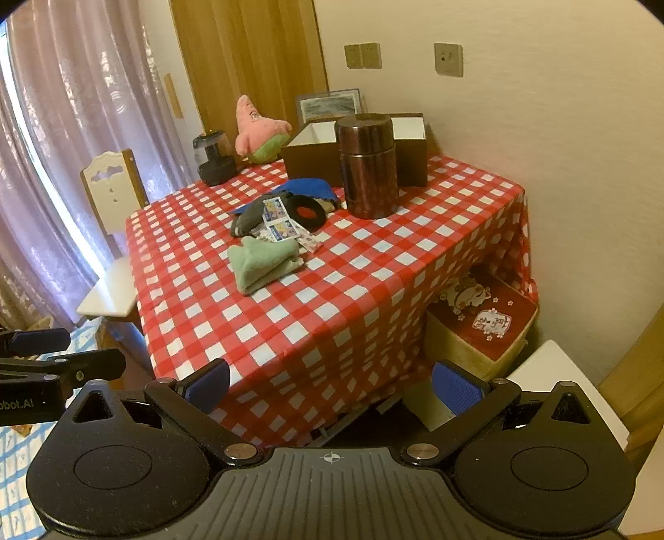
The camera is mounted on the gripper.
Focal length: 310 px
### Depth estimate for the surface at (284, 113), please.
99.9 centimeters.

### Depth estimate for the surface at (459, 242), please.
52.4 centimeters.

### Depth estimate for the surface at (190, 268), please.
58.6 centimeters.

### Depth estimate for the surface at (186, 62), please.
69.8 centimeters.

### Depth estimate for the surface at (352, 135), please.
49.8 centimeters.

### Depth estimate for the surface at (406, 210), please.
61.1 centimeters.

